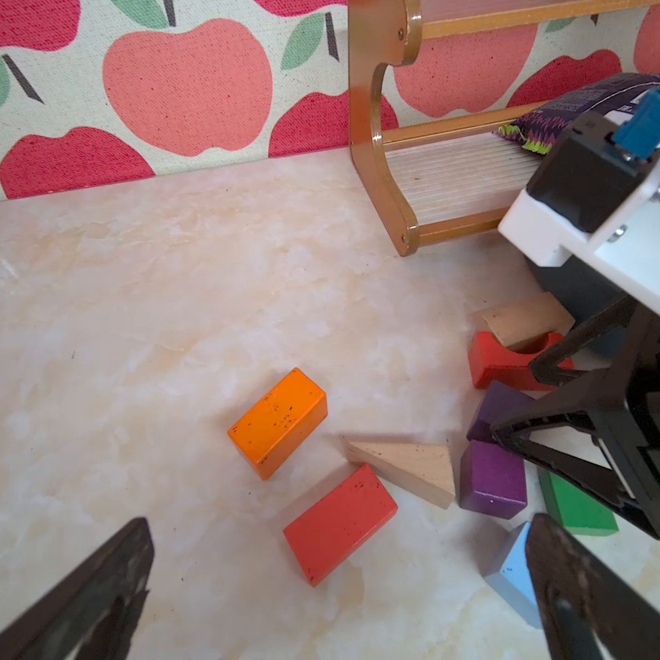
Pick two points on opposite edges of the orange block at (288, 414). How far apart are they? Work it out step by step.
Actual span ≈ 5.9 cm
Opposite edges: (246, 457), (317, 385)
Span in the image = sqrt((317 - 246)^2 + (457 - 385)^2) = 101 px
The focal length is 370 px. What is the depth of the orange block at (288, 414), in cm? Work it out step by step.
Distance = focal length * actual span / span in the image = 370 * 5.9 / 101 = 21.6 cm
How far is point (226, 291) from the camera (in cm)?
33.4
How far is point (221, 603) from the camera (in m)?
0.198
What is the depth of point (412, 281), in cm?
33.1
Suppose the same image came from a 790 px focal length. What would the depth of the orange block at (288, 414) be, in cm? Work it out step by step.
Distance = focal length * actual span / span in the image = 790 * 5.9 / 101 = 46.1 cm
